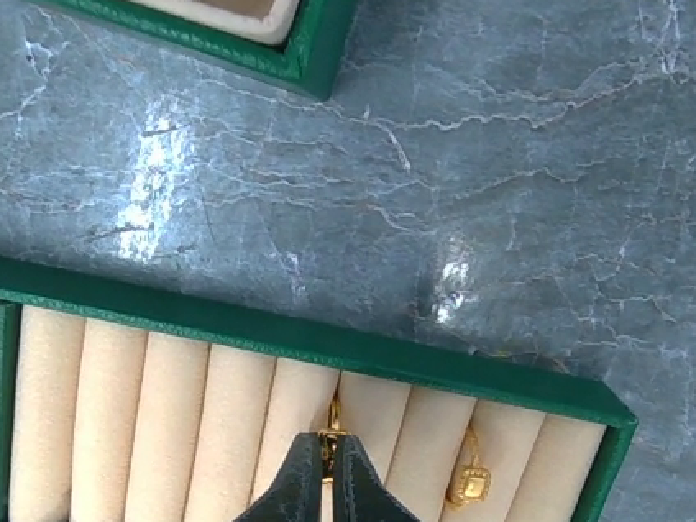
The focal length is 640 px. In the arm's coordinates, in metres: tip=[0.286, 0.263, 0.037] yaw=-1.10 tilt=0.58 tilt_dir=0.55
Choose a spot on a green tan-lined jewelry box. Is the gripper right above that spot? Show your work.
Green tan-lined jewelry box: pixel (278, 32)
Going straight down, the gripper lands at: (333, 422)
Error right in the image ≈ -0.004 m
Error up in the image ≈ 0.081 m
Image right, in the arm's axes = (cos(yaw), sin(yaw)) = (cos(-1.10), sin(-1.10)) = (0.454, -0.891)
Image up, in the arm's axes = (-sin(yaw), cos(yaw)) = (0.891, 0.454)
Move = error right × image right + error up × image up = -0.004 × (0.454, -0.891) + 0.081 × (0.891, 0.454) = (0.070, 0.040) m
Target = tip + move = (0.286, 0.263) + (0.070, 0.040) = (0.356, 0.303) m
Length of the move = √(0.070² + 0.040²) = 0.081 m
Lined up (within 0.02 m)? 0.081 ≥ 0.02, so no
